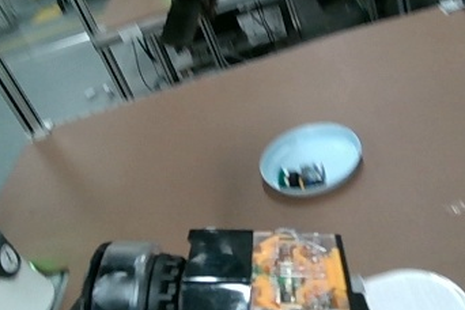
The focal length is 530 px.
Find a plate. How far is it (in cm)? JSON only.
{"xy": [329, 144], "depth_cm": 95.5}
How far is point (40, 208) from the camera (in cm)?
109.7
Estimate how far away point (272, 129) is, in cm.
108.7
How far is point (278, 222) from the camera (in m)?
0.86
